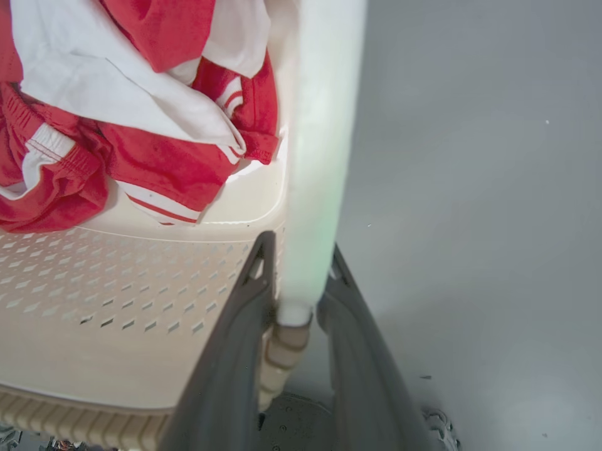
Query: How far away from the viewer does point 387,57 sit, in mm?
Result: Looks like 272 mm.
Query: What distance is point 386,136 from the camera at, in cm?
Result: Roughly 29.8 cm from the viewpoint.
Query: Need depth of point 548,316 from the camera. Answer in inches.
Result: That's 13.4 in.
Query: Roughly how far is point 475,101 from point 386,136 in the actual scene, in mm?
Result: It's about 78 mm.
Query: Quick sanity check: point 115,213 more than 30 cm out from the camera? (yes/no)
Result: no
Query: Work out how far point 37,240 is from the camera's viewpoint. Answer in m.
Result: Approximately 0.221 m.
